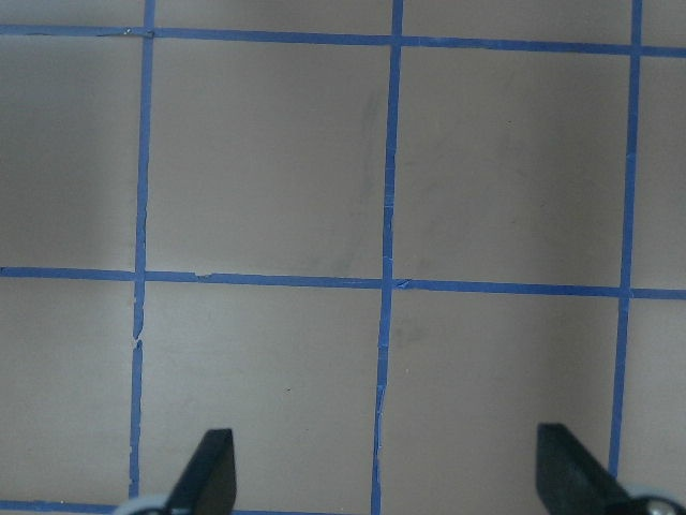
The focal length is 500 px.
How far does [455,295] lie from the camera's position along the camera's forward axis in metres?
0.49

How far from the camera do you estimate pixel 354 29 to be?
48.1cm

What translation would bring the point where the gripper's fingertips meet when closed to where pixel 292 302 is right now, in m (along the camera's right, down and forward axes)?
(-0.064, -0.016, 0.329)

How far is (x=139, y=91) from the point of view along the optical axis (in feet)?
1.58

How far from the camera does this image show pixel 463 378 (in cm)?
49.3

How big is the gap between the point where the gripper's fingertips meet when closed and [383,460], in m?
0.36

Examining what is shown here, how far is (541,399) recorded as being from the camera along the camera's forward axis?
0.49m

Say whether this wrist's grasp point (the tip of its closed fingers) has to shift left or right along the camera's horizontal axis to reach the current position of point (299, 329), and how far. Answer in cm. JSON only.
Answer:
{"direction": "left", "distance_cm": 5.6}

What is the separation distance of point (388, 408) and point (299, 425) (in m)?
0.09

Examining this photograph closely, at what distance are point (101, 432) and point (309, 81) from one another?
15.85 inches

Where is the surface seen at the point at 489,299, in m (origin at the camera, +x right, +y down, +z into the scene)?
(0.143, 0.040, 0.490)

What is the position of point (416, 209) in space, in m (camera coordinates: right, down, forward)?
(0.070, -0.048, 0.487)

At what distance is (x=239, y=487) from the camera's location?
0.50 meters

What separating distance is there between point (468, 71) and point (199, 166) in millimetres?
277

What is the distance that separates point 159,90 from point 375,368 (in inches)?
13.52

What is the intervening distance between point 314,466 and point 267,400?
0.265 feet

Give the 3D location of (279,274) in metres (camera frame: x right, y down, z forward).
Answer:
(-0.064, 0.015, 0.489)

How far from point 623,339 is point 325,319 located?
296 millimetres

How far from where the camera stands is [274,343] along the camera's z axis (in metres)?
0.49

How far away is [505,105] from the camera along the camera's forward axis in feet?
1.59

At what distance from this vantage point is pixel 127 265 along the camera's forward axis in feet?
1.60

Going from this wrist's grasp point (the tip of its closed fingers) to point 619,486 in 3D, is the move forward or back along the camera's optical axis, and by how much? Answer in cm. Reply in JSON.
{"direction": "back", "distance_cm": 4.8}
